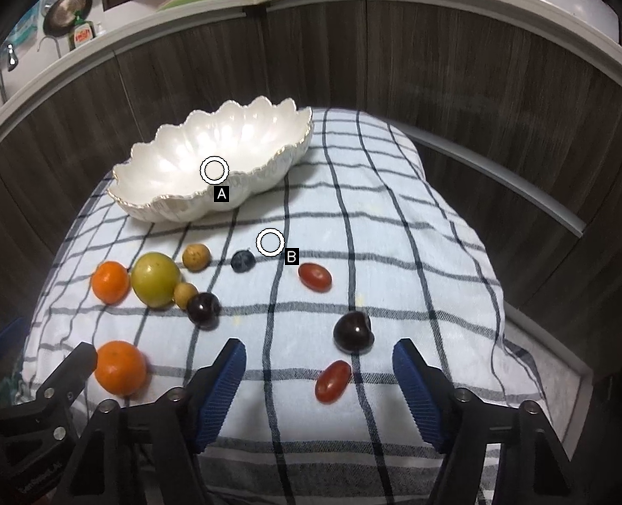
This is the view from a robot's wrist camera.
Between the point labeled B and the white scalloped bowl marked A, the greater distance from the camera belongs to the white scalloped bowl marked A.
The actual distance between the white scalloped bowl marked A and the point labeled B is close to 18 cm.
